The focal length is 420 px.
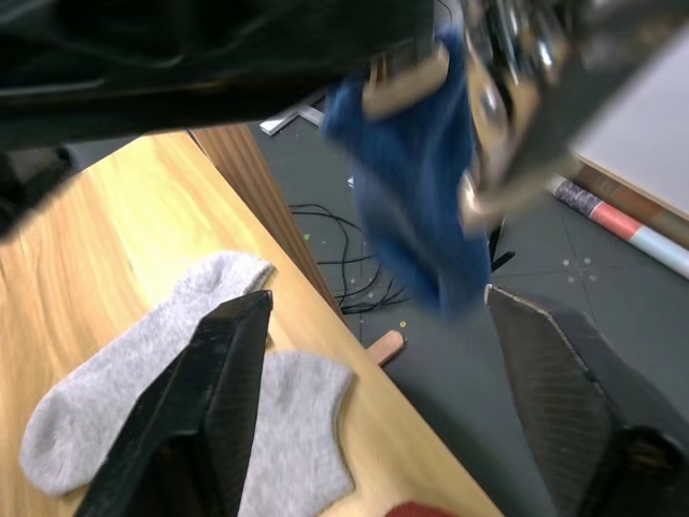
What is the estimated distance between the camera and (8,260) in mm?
388

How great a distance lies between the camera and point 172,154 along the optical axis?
1.392ft

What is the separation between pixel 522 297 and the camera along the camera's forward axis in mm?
90

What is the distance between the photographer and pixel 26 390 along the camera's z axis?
0.982 feet

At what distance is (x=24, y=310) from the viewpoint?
0.346 meters

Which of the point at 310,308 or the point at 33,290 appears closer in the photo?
the point at 310,308

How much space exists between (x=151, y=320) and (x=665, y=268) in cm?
104.0

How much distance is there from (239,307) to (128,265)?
301 mm

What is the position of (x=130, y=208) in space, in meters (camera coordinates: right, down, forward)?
(-0.200, -0.043, 0.390)

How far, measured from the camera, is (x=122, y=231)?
375mm

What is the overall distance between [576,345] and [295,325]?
8.85 inches

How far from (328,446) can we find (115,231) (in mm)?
279

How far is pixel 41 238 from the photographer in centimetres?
39.6

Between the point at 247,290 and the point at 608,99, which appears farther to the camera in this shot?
the point at 247,290

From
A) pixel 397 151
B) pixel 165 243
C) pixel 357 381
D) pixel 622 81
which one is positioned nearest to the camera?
pixel 622 81

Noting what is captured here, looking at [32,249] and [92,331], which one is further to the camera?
[32,249]

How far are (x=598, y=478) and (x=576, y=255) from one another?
1.026 metres

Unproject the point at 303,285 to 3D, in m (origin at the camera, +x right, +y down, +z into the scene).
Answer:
(-0.029, 0.022, 0.297)

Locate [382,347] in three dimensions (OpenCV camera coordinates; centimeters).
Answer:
(8.3, 20.1, 91.7)

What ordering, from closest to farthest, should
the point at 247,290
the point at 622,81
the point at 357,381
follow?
the point at 622,81 → the point at 357,381 → the point at 247,290

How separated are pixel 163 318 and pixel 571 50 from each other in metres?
0.300

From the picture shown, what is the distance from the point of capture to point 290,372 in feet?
0.839

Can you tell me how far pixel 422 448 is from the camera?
0.221 m
